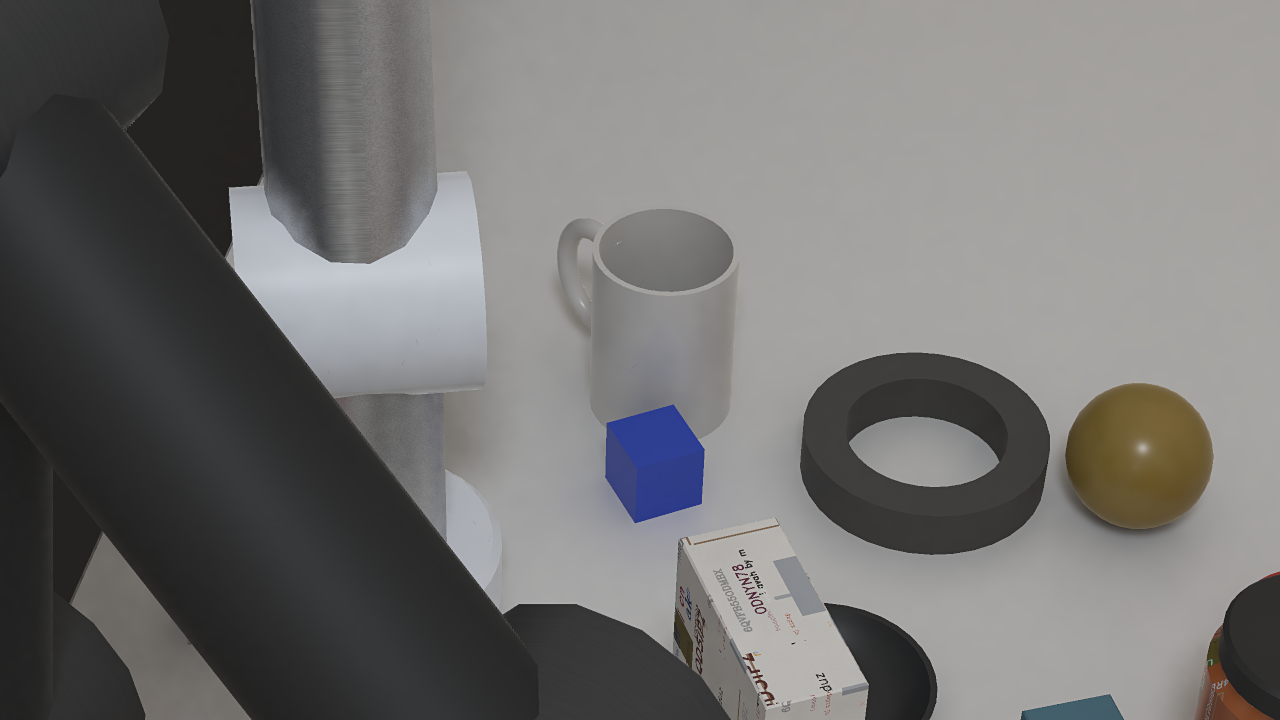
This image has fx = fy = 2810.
* **depth to the surface at (50,206) (m):** 0.70
* **the mug at pixel (656,327) vs the surface at (751,123) farther:** surface at (751,123)
* **the block at pixel (654,463) distance to camera (m):** 1.27
* **the surface at (21,149) observed depth (m):** 0.70
* **the ball at pixel (1139,456) distance to camera (m):** 1.26
* **the surface at (714,225) distance from lens (m):** 1.32
